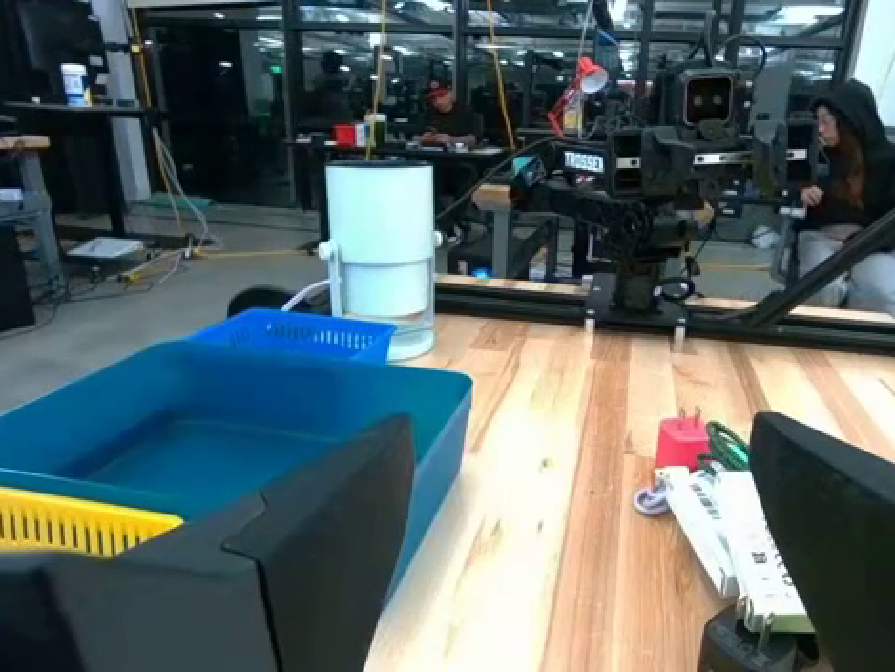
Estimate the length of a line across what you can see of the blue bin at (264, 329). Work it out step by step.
Real size ≈ 15.6 cm
Edge pixels: (218, 324), (389, 343)
Apparent size = √((389 - 218)² + (343 - 324)²) = 172 px
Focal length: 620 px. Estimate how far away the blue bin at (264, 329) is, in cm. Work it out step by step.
Distance from the camera = focal length × real size / apparent size = 620 × 15.6 / 172 = 56.2 cm
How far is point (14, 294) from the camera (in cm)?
280.7
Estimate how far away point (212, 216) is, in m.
5.25
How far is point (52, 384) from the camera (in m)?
2.34
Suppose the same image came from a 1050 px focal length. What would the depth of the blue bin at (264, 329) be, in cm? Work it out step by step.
Distance from the camera = focal length × real size / apparent size = 1050 × 15.6 / 172 = 95.2 cm
